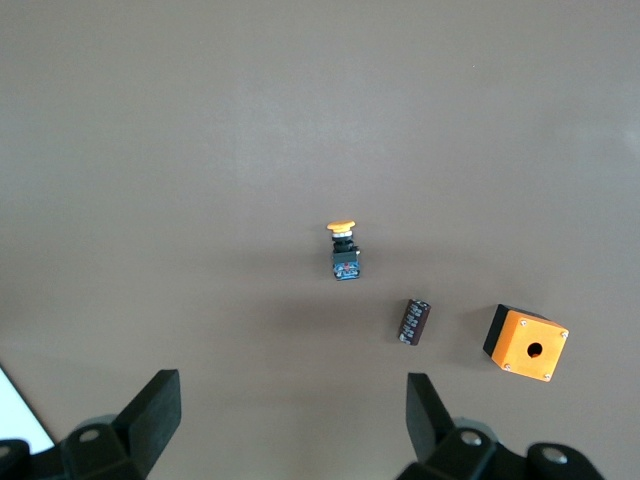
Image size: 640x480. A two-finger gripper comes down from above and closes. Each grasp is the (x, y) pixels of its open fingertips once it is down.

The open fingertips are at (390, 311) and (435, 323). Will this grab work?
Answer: Yes

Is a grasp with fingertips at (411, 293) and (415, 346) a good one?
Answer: Yes

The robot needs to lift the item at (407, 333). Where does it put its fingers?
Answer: [[397, 315], [427, 324]]

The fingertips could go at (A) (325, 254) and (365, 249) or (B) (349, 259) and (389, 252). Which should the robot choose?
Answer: A

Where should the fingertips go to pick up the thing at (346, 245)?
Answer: [[325, 252], [365, 246]]

